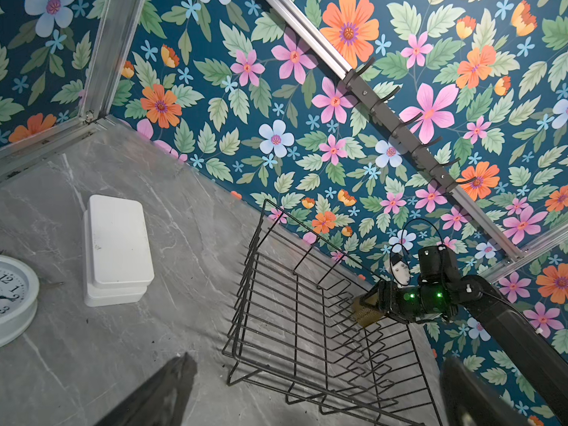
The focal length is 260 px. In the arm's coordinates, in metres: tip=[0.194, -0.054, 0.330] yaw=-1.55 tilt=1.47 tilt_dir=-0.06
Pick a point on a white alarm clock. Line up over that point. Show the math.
White alarm clock: at (16, 287)
Where the gripper would land: below the picture
Offset right in the picture ≈ -0.171 m
Offset up in the picture ≈ 0.142 m
Picture right, in the arm's axes = (cos(yaw), sin(yaw)) = (cos(-1.55), sin(-1.55)) = (0.021, -1.000)
Picture up, in the arm's axes = (-sin(yaw), cos(yaw)) = (1.000, 0.021)
Move = offset right · picture right + offset up · picture up = -0.171 · (0.021, -1.000) + 0.142 · (1.000, 0.021) = (0.138, 0.174) m
Target = tip + move = (0.194, -0.054) + (0.138, 0.174) = (0.332, 0.120) m
Length of the move = √(0.138² + 0.174²) = 0.222 m
Lined up before moving (within 0.02 m)? 0.222 ≥ 0.02, so no
